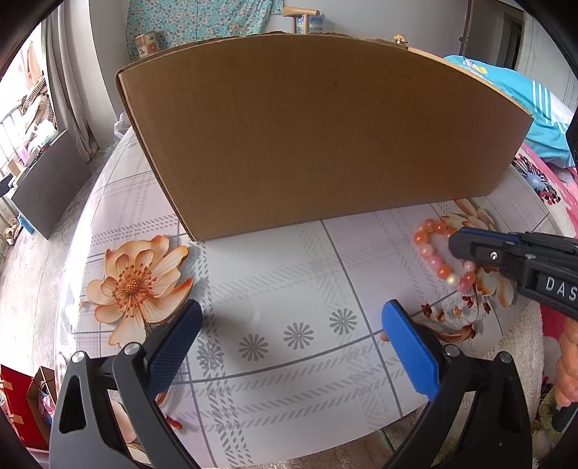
Operator: So how far away from us is the cardboard box near (318, 137) in this picture? In inches, please.
Robot: 3.6 in.
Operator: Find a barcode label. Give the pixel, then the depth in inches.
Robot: No barcode label in view.
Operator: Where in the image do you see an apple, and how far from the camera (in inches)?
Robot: Not in view.
